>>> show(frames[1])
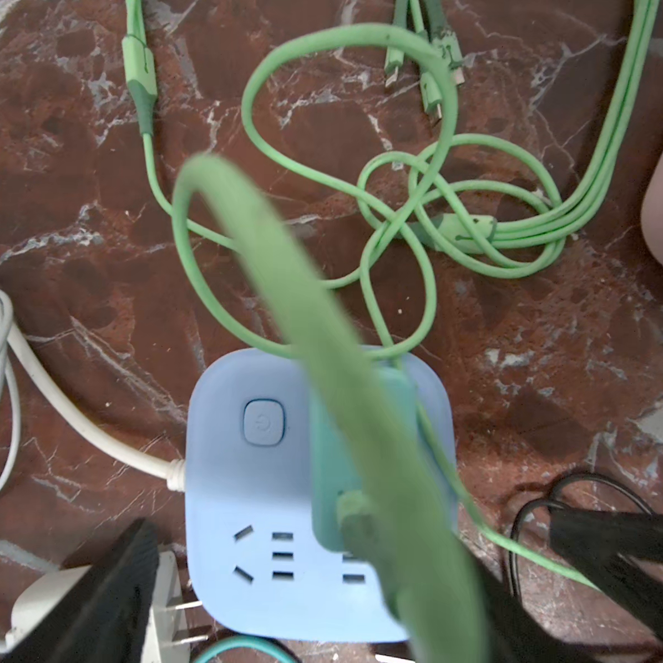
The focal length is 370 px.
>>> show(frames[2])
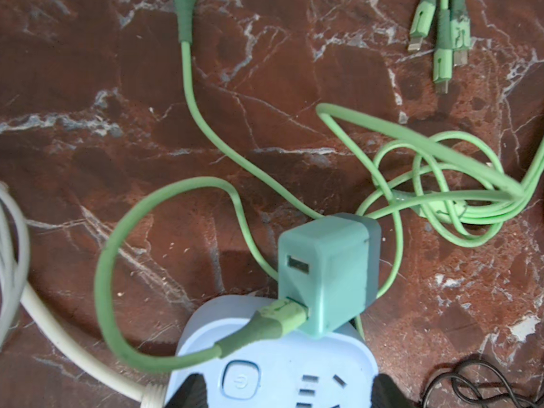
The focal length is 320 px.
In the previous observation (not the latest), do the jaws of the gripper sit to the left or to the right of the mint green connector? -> right
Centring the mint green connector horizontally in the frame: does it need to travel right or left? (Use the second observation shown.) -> left
